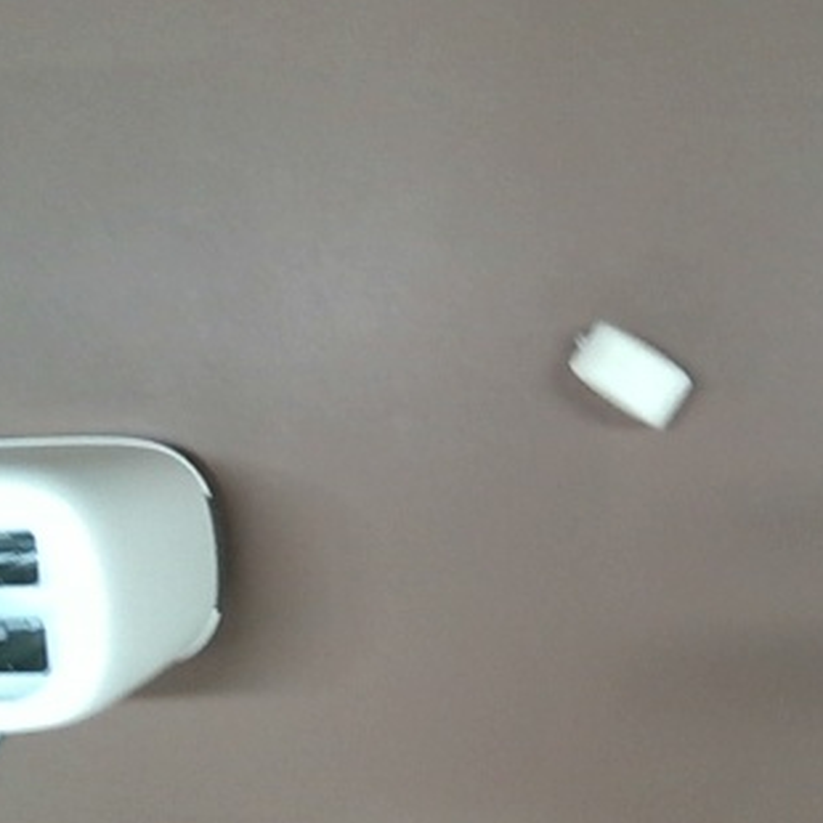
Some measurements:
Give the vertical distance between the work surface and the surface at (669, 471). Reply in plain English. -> Its height is 0 cm.
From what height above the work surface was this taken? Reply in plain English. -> The camera is at 61 cm.
